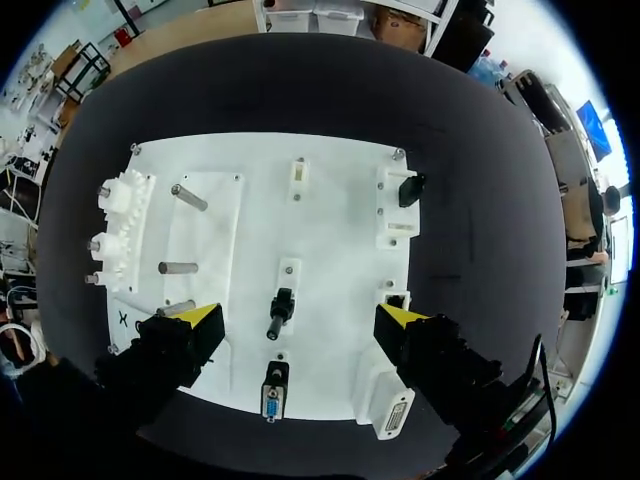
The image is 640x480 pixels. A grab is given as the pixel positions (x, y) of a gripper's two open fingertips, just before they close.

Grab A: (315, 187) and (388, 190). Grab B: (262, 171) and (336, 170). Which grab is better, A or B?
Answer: B

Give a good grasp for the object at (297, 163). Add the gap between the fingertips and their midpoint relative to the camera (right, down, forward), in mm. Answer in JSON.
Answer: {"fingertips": [[278, 178], [321, 179]], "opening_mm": 34, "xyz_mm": [-7, -43, 162]}

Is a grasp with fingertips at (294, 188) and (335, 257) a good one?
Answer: No

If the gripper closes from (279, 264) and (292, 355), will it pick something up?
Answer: Yes

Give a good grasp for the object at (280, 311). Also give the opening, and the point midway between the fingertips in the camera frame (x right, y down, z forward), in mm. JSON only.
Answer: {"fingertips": [[250, 307], [312, 315]], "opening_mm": 36, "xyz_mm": [-16, 45, 115]}

